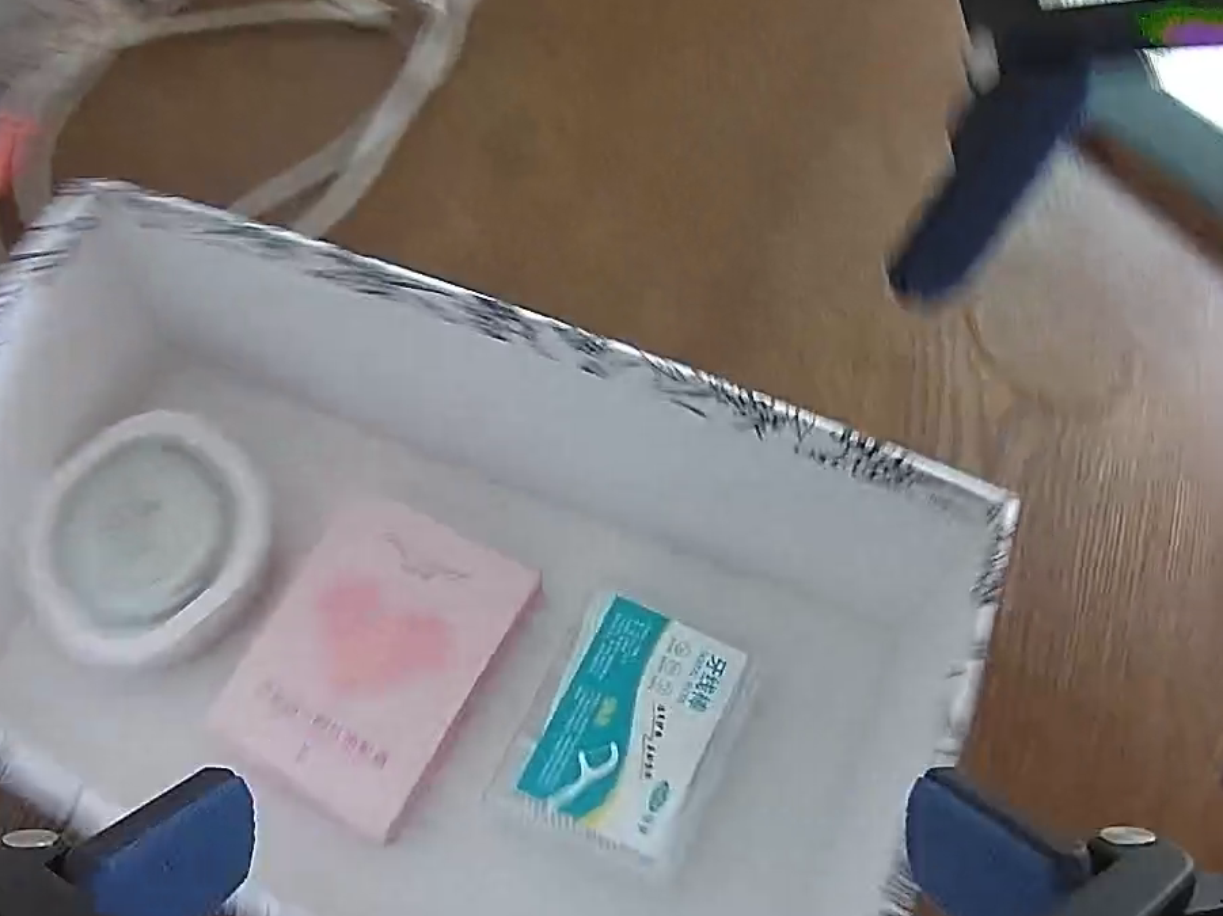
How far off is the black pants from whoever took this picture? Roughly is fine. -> I don't see the black pants anywhere in the frame.
Give the pixel coordinates of the pink heart-printed pack. -> (371, 666)
How long do you think the teal-and-white floss-pick packet is? Roughly is fine. -> From one end to the other, the teal-and-white floss-pick packet is roughly 0.06 metres.
Give a pixel on the round white tin, and its distance along the optical axis in metres. -> (154, 544), 0.27 metres
